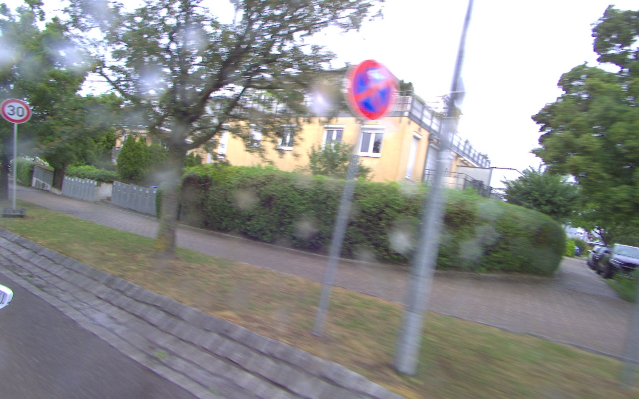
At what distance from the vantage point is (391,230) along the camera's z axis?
347 inches

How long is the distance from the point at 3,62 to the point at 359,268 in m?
11.3

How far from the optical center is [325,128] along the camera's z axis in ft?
17.5

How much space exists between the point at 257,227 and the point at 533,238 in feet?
26.3

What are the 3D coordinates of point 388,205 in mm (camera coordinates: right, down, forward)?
(1827, -60, 8843)

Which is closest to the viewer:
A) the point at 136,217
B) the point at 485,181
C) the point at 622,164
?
the point at 622,164

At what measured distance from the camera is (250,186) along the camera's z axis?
35.4 ft

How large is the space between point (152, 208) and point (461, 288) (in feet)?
43.7

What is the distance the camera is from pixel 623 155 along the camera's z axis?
8996 mm

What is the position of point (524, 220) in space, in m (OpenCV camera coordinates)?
(5.41, 0.31, 8.72)

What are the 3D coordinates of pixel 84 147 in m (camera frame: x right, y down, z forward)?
(-8.50, -2.09, 11.78)

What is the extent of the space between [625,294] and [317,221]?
337 inches

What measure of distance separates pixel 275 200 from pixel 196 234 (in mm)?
2992

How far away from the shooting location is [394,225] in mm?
8767

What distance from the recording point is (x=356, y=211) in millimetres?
9173

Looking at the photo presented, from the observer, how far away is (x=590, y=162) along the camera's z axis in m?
7.81

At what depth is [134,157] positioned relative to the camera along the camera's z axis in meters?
19.5

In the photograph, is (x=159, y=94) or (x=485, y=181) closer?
(x=159, y=94)

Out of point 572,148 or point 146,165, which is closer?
point 572,148

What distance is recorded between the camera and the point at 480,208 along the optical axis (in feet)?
27.8

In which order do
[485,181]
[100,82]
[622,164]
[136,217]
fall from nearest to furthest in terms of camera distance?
[100,82], [622,164], [136,217], [485,181]

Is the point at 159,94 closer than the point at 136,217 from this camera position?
Yes

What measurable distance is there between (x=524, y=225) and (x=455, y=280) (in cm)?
260
